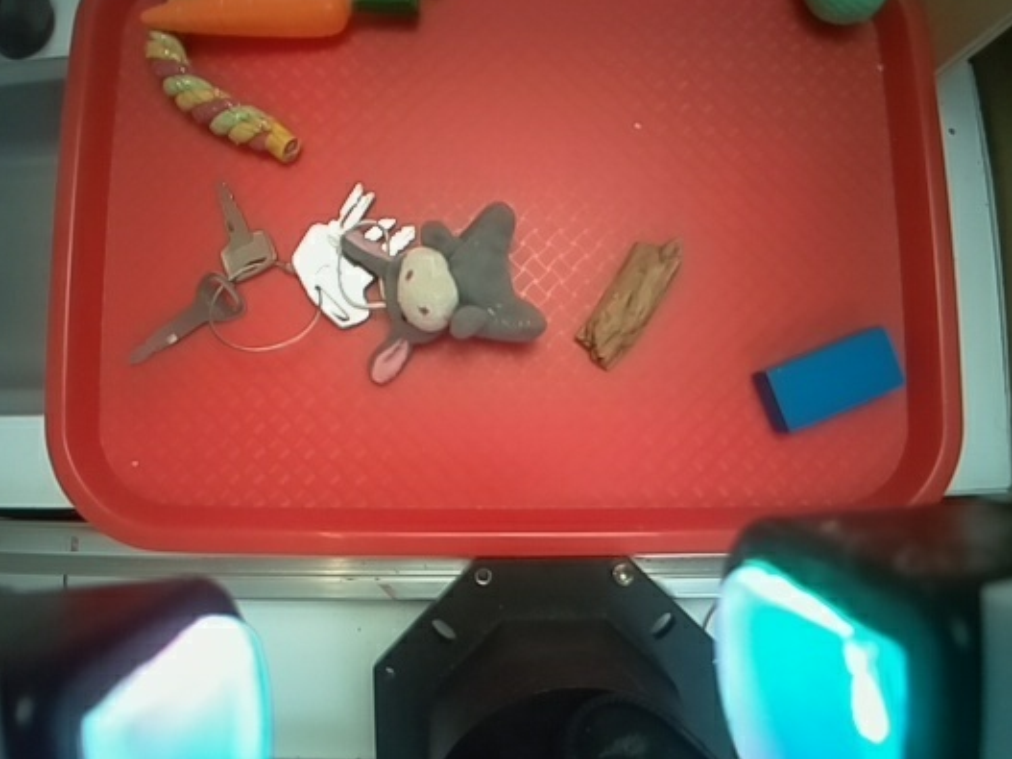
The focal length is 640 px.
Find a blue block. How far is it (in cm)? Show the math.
Position in the image: (828, 381)
Edges: (818, 349), (845, 414)
Apparent span = √((845 − 818)² + (414 − 349)²) = 70 px
Physical span ≈ 3.2 cm
Distance = focal length × physical span / apparent span = 640 × 3.2 / 70 = 29.3 cm
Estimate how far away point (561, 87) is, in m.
0.296
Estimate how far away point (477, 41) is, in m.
0.297
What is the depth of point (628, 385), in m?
0.288
